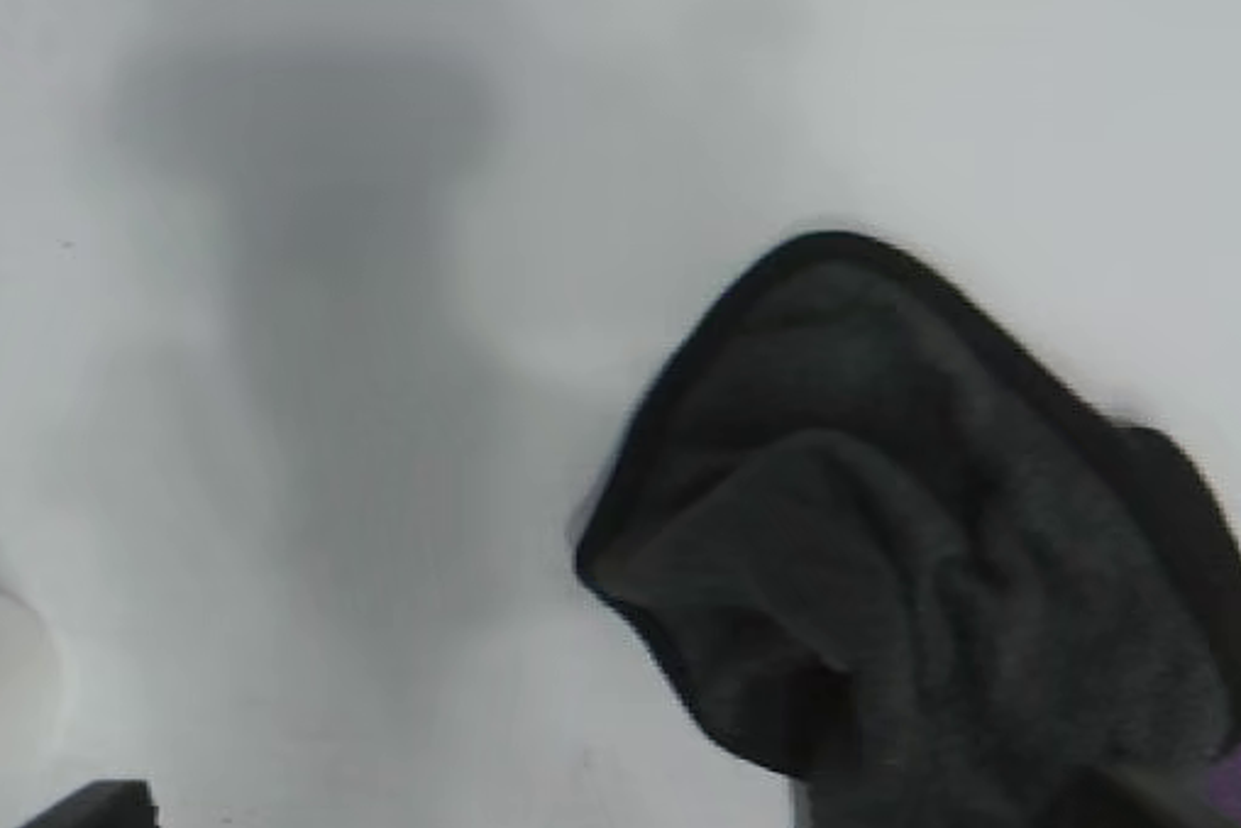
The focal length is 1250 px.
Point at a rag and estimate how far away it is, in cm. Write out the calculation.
Pixel: (951, 621)
Edges: (746, 759), (1198, 476)
Apparent size = √((1198 − 746)² + (759 − 476)²) = 533 px
Physical size ≈ 11.6 cm
Distance from the camera = focal length × physical size / apparent size = 1250 × 11.6 / 533 = 27.2 cm
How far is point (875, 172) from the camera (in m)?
0.284
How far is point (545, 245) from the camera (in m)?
0.303
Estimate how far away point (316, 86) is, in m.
0.320
